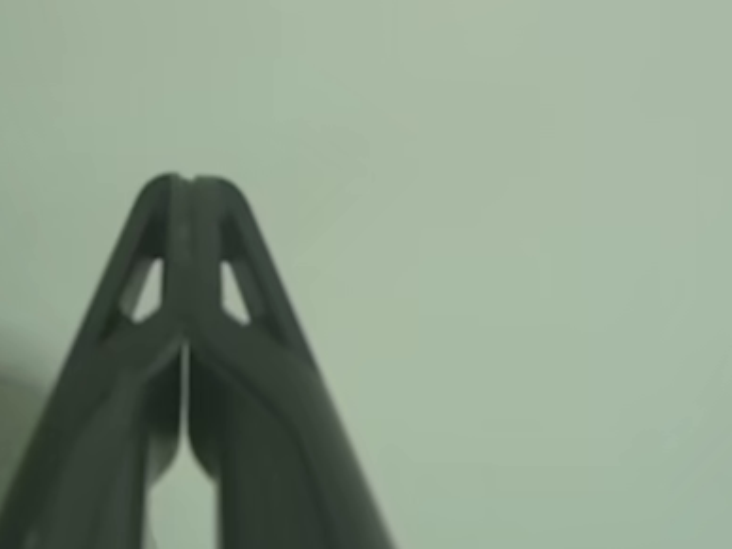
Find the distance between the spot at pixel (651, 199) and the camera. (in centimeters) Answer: It's about 66.6 centimeters away.
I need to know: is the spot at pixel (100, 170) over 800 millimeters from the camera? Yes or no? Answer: No.
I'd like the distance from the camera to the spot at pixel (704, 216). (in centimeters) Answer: Looks like 67.1 centimeters.
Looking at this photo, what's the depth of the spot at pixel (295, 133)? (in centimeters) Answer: About 61.7 centimeters from the camera.
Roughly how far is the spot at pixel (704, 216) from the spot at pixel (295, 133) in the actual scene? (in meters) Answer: Roughly 0.281 meters in a straight line.
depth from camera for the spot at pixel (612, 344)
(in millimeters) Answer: It's 718 millimeters away.
